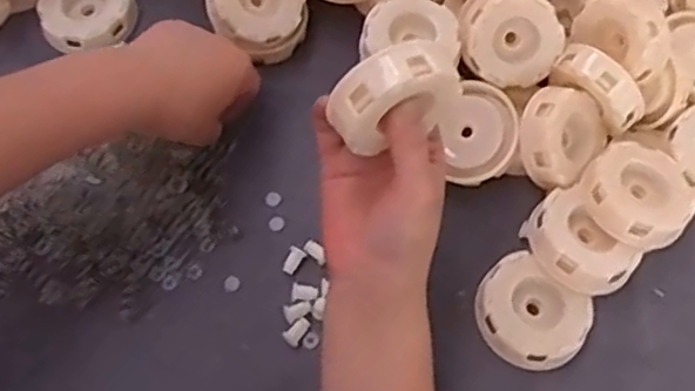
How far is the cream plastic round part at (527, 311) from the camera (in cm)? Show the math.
Edges: (480, 281), (577, 354)
True size ≈ 7.4 cm
Apparent size = √((577 − 480)² + (354 − 281)²) = 121 px
Focal length ≈ 750 px
Depth = focal length × true size / apparent size = 750 × 7.4 / 121 = 45.9 cm
